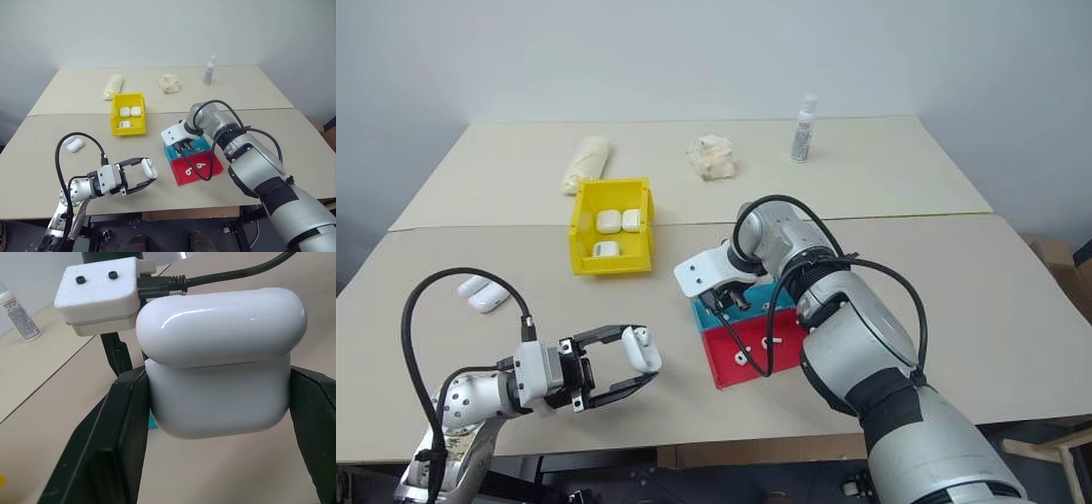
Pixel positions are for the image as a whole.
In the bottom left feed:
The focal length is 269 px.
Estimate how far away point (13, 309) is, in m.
0.533
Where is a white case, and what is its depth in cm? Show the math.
Location: (220, 367)
Endpoints: (146, 370), (290, 358)
Size in pixels = √((290 − 146)² + (370 − 358)²) = 144 px
Real size ≈ 4.8 cm
Depth = focal length × real size ÷ size in pixels = 269 × 4.8 ÷ 144 = 9.0 cm
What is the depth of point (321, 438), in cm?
7.1
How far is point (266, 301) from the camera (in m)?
0.076
